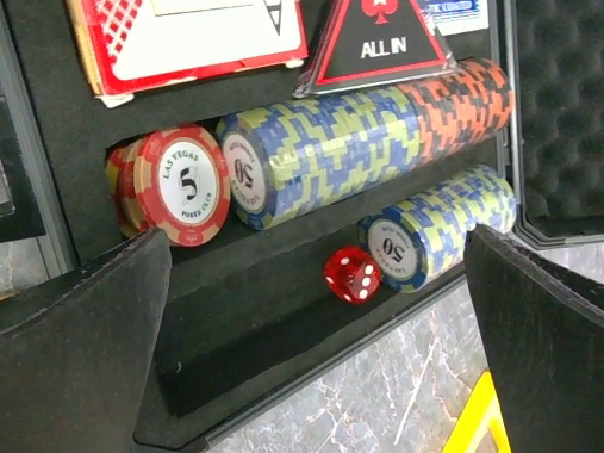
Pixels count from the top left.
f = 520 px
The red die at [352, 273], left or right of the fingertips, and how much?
0.5 inches right.
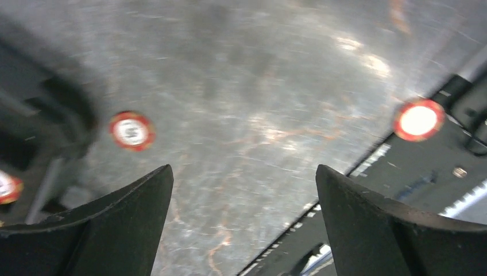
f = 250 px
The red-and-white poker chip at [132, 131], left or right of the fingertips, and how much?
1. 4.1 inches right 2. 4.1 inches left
2
